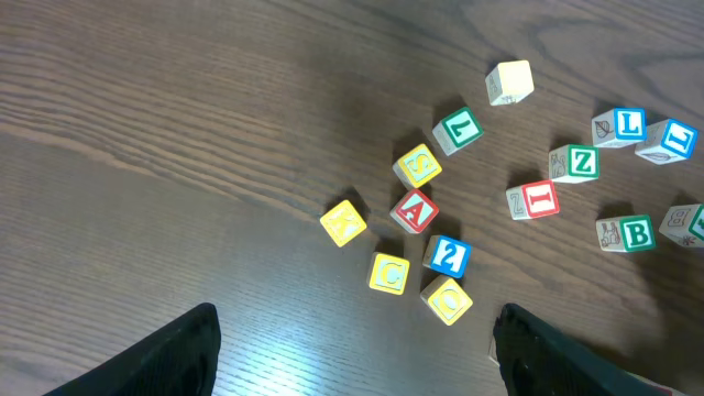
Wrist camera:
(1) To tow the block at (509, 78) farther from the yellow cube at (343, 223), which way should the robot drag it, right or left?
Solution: right
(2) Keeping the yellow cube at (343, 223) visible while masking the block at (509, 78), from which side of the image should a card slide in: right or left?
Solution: right
